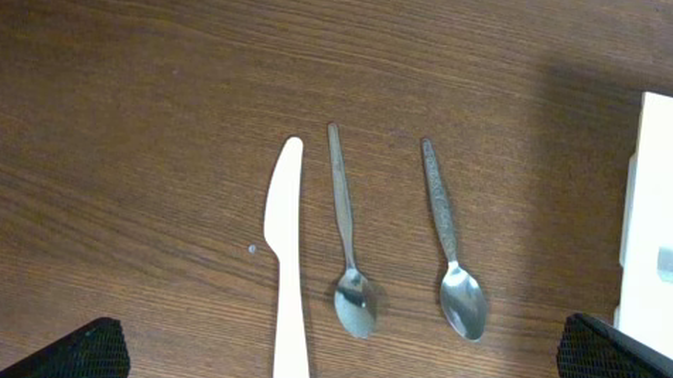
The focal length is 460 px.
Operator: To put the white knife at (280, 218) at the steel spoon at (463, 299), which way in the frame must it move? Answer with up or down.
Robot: down
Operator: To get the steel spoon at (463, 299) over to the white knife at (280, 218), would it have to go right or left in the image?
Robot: left
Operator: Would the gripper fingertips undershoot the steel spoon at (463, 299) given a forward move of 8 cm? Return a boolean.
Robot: True
